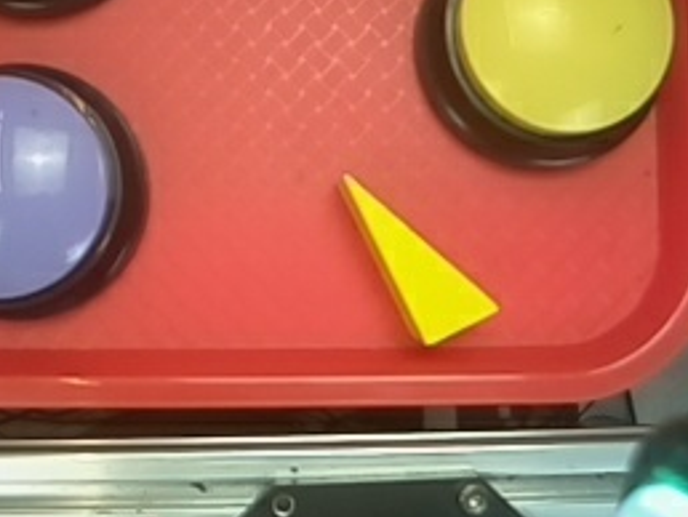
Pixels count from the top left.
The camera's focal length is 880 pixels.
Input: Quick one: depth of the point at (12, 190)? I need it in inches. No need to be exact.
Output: 11
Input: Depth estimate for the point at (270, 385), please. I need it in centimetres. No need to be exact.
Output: 30
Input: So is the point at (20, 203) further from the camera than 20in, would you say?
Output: nope
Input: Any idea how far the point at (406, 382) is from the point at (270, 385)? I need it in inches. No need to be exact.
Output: 2
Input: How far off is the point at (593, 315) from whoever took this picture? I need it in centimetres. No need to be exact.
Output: 32
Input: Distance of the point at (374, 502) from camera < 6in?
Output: nope
